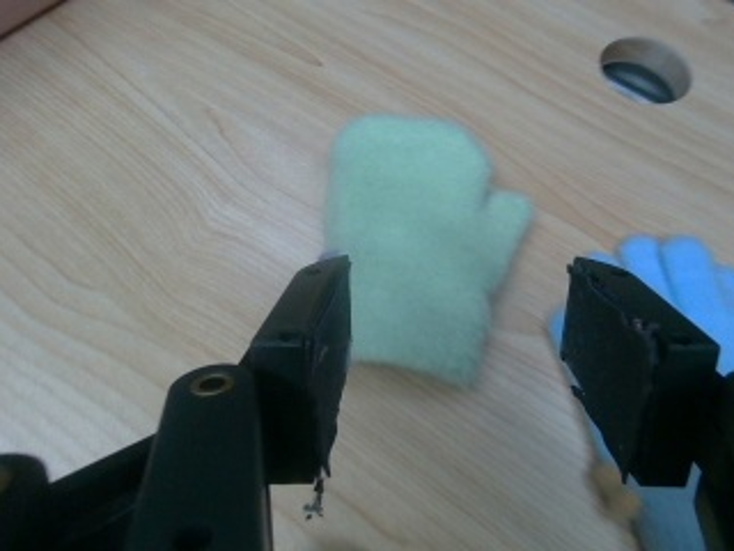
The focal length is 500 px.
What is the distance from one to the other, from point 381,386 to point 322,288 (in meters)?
0.108

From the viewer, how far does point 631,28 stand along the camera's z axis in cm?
27.2

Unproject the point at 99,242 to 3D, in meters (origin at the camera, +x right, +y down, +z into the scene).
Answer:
(-0.112, -0.014, 0.221)

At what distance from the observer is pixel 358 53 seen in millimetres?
266

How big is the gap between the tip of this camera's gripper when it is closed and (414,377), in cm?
8.6

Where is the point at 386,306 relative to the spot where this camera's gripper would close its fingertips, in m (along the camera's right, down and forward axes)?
(-0.011, 0.005, 0.073)

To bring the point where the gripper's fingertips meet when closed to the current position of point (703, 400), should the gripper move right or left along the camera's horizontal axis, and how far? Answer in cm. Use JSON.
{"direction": "right", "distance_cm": 3.0}

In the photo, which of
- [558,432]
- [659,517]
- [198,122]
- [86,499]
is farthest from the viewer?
[198,122]

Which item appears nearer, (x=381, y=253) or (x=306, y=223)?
(x=381, y=253)

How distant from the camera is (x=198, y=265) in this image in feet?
0.704

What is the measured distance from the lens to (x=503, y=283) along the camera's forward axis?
206 mm

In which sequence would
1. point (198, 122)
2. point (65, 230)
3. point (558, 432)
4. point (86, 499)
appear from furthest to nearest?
point (198, 122) → point (65, 230) → point (558, 432) → point (86, 499)

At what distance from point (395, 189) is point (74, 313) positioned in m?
0.137

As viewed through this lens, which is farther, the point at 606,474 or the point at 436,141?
the point at 436,141

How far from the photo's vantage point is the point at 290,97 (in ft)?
0.831

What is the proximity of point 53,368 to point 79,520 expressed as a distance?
15.7 cm

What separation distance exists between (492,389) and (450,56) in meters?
0.178

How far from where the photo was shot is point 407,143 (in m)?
0.208

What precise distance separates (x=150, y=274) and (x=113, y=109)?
0.096m

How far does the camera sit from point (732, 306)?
18.4 centimetres

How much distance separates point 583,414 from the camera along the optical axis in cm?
18.1

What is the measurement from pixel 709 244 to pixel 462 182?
0.117m

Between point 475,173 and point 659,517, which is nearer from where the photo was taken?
point 659,517

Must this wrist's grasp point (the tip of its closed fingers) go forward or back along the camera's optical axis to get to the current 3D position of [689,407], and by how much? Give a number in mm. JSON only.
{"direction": "back", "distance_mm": 42}

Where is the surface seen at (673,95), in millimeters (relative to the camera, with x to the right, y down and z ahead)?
(162, -96, 250)

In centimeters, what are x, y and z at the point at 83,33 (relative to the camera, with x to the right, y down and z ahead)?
(-14.9, -12.8, 27.6)

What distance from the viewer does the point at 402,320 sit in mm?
182
